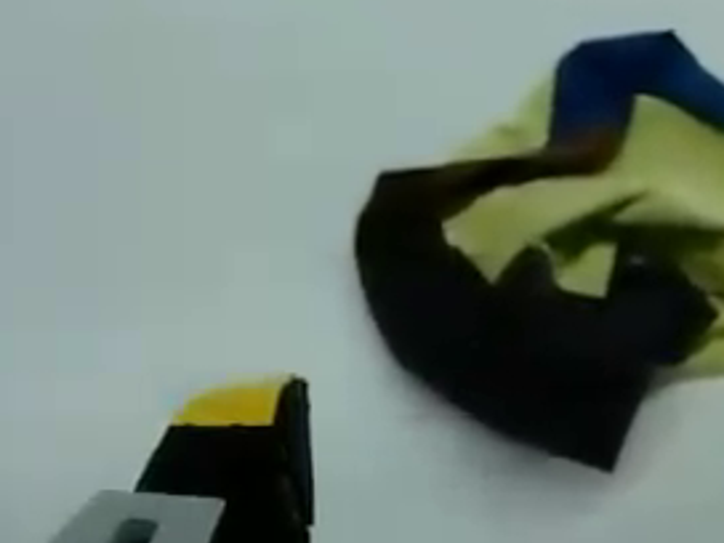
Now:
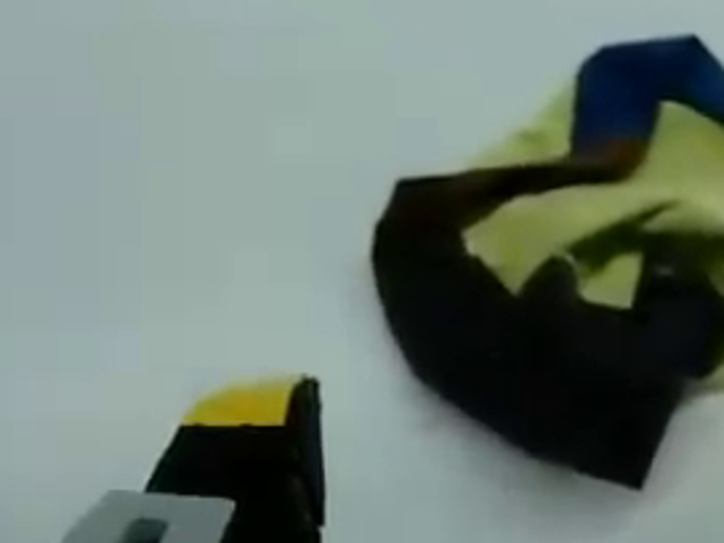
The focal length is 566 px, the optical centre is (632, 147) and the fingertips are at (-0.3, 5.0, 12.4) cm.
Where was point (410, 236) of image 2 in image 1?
[392, 228]
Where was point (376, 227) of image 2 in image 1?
[359, 219]
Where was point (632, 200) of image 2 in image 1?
[605, 192]
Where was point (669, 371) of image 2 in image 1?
[640, 359]
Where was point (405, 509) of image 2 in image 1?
[391, 497]
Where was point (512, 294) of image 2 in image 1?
[489, 282]
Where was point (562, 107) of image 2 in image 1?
[541, 101]
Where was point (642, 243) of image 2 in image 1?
[615, 233]
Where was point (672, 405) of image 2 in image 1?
[642, 392]
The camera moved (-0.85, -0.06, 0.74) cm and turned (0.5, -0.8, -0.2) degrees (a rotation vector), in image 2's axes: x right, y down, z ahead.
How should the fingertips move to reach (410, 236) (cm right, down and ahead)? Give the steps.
Match in image 1: (392, 228)
Lens distortion: too large to triangulate
Estimated depth ≈ 24.1 cm
Right of the camera ≈ -10.1 cm
Down from the camera ≈ 4.1 cm
Offset = (right, down, depth) − fingertips = (-10.1, 4.1, 24.1) − (-0.3, 5.0, 12.4) = (-9.8, -0.9, 11.7) cm
Between the fingers? no
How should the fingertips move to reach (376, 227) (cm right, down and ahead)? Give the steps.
Match in image 1: (359, 219)
Lens distortion: too large to triangulate
Estimated depth ≈ 23.4 cm
Right of the camera ≈ -11.5 cm
Down from the camera ≈ 3.6 cm
Offset = (right, down, depth) − fingertips = (-11.5, 3.6, 23.4) − (-0.3, 5.0, 12.4) = (-11.2, -1.4, 11.0) cm
Between the fingers? no
